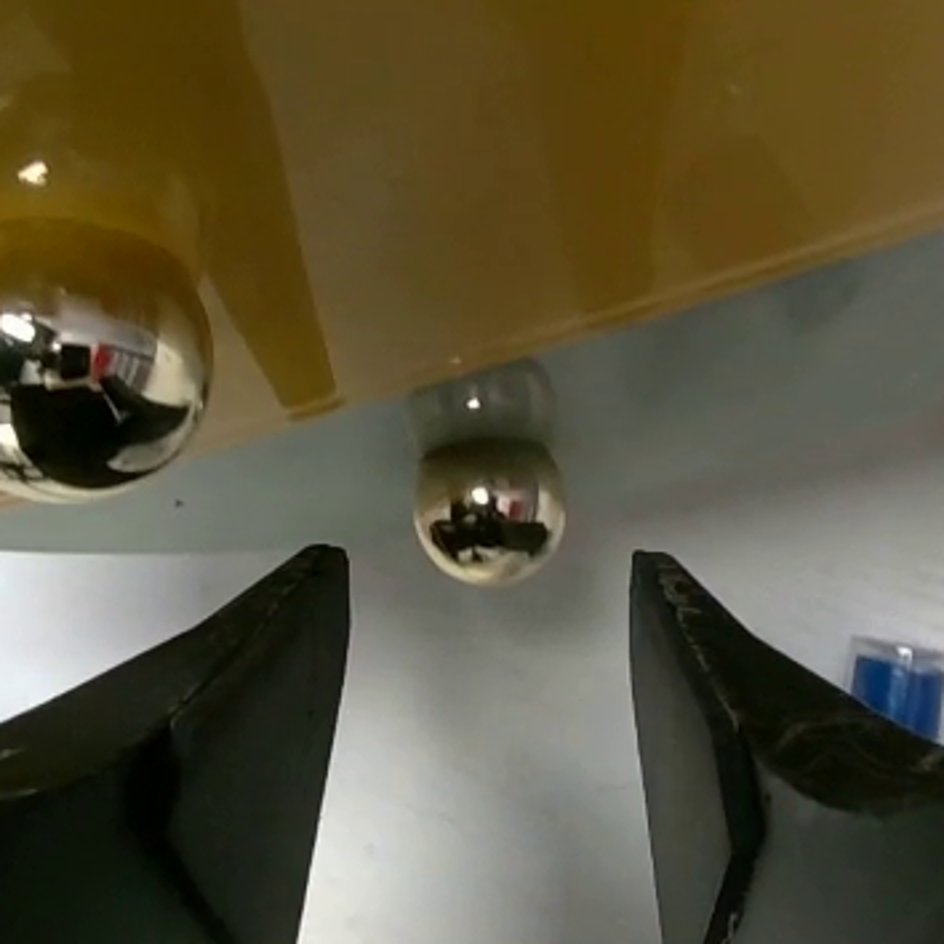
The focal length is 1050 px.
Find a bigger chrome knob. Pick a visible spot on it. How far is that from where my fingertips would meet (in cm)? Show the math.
Where the fingertips would meet: pixel (483, 576), depth ~ 14.9 cm
Bigger chrome knob: pixel (57, 348), depth ~ 7.9 cm
Forward = object depth - fingertip depth = 7.9 - 14.9 = -7.0 cm
Right of the fingertips ~ -3.0 cm
Down from the fingertips ~ -2.5 cm
Straight-line distance = sqrt(forward**2 + right**2 + down**2) = sqrt((-7.0)**2 + (-3.0)**2 + (-2.5)**2) = 8.0 cm
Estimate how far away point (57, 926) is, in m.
0.060
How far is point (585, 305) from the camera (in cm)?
10.3
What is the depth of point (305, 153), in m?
0.081
